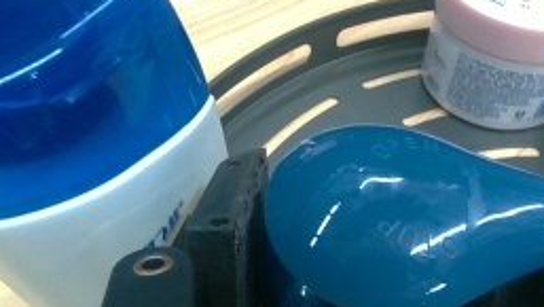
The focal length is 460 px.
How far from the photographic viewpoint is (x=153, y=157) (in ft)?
0.265

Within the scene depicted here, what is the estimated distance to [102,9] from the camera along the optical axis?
6.7cm

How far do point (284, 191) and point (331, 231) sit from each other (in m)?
0.012

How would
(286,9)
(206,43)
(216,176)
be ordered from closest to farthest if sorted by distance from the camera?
(216,176)
(206,43)
(286,9)

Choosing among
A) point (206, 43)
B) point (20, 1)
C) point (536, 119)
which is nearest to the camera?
point (20, 1)

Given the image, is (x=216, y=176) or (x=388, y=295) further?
(x=216, y=176)

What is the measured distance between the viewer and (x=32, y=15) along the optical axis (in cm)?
6.6

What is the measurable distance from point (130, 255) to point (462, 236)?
0.053 metres

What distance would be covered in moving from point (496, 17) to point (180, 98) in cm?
19.6

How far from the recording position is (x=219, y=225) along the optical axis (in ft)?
0.258

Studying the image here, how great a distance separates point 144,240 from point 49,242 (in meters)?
0.014

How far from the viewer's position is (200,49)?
0.335m

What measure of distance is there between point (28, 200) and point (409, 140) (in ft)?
0.206

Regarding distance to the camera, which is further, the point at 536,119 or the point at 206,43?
the point at 206,43

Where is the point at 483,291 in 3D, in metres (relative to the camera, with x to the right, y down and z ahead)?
(0.035, 0.023, 0.072)

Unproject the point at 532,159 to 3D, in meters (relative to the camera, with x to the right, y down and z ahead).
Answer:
(0.150, 0.004, 0.252)

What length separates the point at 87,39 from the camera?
0.065 m

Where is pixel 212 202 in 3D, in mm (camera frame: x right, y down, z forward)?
(-10, 9, 84)

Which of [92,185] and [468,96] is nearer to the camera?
[92,185]

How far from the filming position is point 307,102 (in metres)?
0.291

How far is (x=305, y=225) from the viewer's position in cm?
7.6

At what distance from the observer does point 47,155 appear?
0.215 feet

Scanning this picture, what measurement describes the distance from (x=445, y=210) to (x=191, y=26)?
0.313 meters
